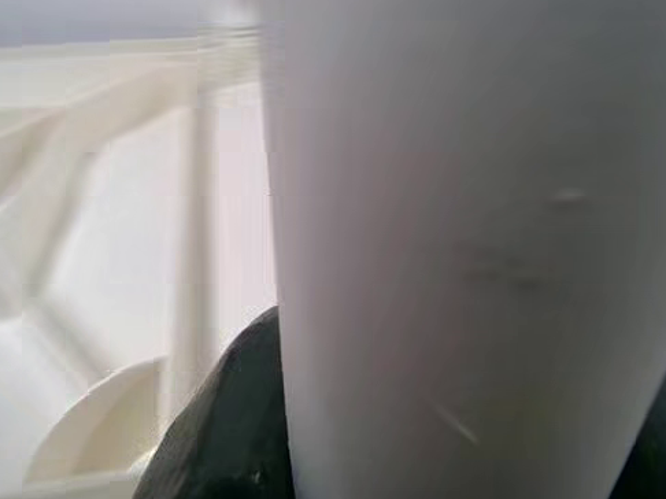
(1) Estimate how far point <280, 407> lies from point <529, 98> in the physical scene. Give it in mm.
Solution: ~41 mm
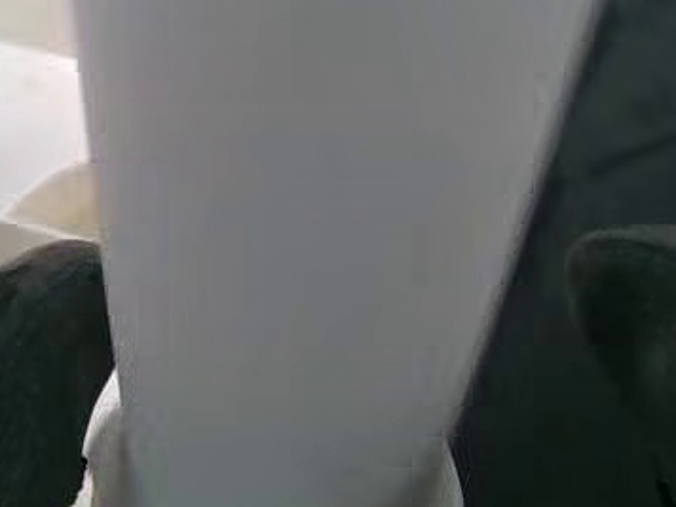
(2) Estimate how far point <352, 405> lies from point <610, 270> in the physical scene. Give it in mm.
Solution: ~42 mm
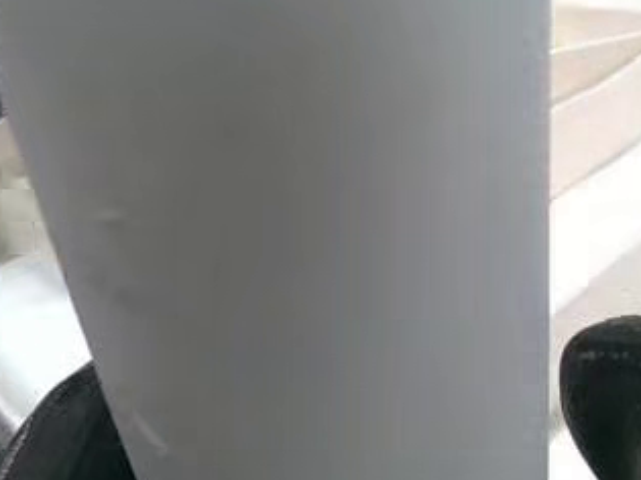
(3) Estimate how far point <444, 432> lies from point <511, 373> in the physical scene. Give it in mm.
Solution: ~8 mm
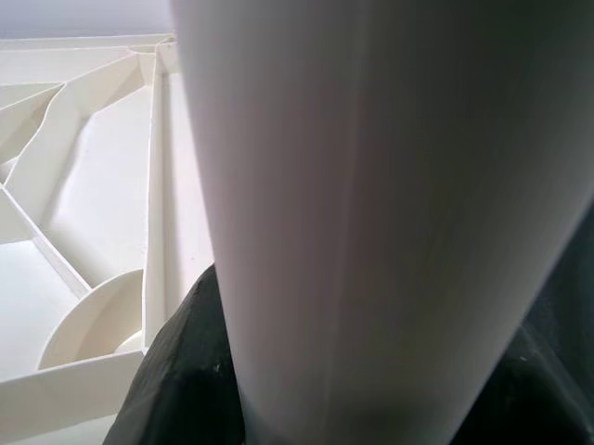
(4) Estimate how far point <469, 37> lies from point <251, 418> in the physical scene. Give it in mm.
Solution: ~65 mm
